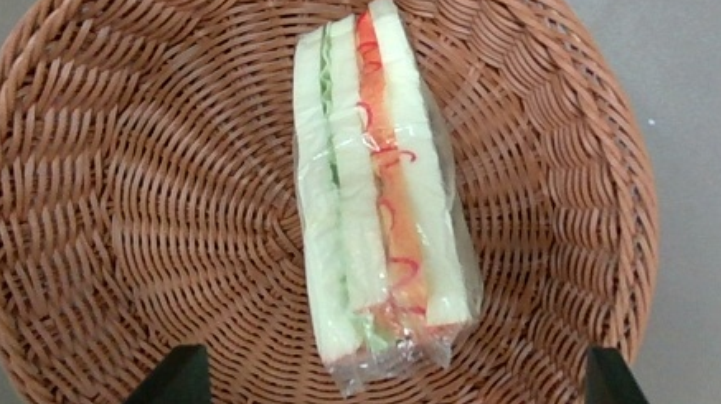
- To drag the basket at (x=116, y=160) toward the centre of the photo, which way should it be pulled, right or left?
= right
- If the camera swivels sideways, in which direction, left or right, does the basket at (x=116, y=160) get centred before it is lost?
= left
